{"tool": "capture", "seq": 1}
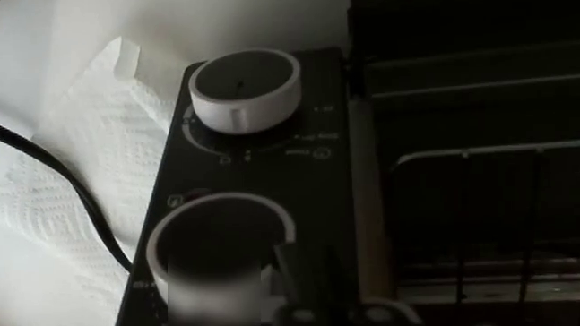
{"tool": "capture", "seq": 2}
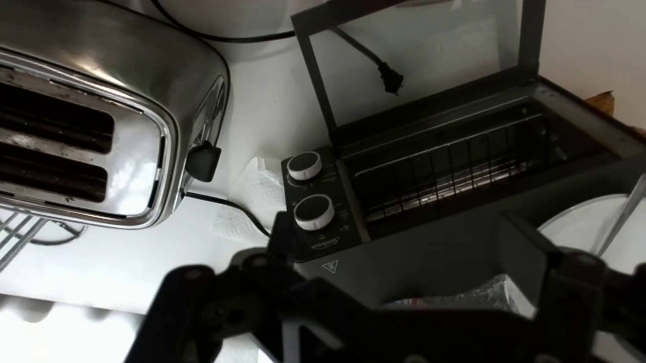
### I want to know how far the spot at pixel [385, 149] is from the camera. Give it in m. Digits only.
0.469

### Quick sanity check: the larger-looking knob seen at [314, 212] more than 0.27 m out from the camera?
Yes

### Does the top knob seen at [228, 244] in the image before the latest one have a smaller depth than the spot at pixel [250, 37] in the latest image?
Yes

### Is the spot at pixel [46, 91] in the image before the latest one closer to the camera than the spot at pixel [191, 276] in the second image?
No

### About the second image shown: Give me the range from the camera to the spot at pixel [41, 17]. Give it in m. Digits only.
0.301

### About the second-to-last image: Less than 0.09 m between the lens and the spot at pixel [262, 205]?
No

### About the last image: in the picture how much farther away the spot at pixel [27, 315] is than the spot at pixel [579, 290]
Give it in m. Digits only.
0.494

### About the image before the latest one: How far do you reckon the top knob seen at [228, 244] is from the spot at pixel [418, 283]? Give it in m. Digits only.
0.125

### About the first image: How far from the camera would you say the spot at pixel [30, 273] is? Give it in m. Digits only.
0.399

